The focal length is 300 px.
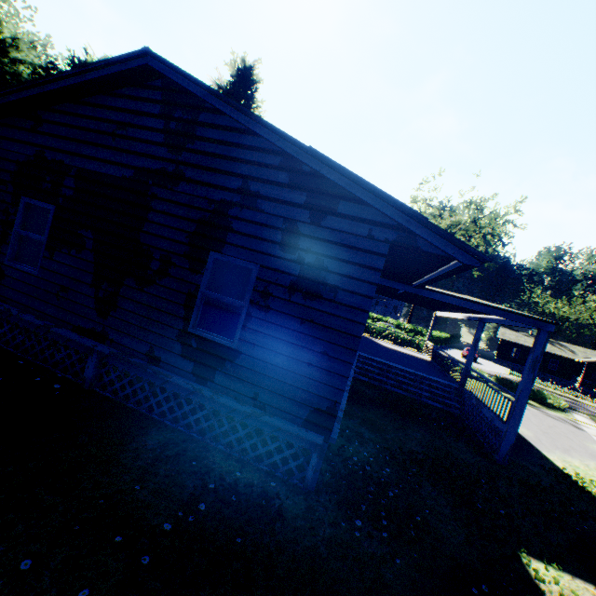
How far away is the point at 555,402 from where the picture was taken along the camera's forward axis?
21.8 metres

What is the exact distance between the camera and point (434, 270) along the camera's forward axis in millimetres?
6113

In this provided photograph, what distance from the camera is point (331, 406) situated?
5043 mm

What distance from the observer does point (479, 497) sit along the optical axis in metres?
6.45

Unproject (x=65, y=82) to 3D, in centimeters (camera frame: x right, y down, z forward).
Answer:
(-462, -429, 593)

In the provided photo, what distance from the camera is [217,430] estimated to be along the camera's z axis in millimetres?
5609

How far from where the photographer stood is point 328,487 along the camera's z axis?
539 centimetres

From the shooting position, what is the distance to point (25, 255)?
29.2ft

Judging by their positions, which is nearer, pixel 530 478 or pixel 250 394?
pixel 250 394

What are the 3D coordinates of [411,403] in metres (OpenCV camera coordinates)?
(4.65, 4.34, 12.23)

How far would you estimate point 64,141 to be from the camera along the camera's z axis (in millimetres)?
6570

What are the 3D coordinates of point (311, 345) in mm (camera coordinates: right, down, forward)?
(233, 812, 5148)

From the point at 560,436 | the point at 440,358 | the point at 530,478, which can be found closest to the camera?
the point at 530,478

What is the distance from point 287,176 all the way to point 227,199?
121 centimetres

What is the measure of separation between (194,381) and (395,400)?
28.9ft

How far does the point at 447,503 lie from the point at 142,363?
6.62 m

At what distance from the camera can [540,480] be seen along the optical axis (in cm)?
832

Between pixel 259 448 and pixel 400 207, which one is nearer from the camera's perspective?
pixel 400 207

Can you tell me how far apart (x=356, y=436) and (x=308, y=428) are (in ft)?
10.7

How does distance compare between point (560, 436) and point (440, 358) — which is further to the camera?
point (440, 358)

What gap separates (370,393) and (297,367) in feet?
25.6

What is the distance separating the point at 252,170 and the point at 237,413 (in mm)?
4491

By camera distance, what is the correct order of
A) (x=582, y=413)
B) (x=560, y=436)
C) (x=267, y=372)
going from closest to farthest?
1. (x=267, y=372)
2. (x=560, y=436)
3. (x=582, y=413)
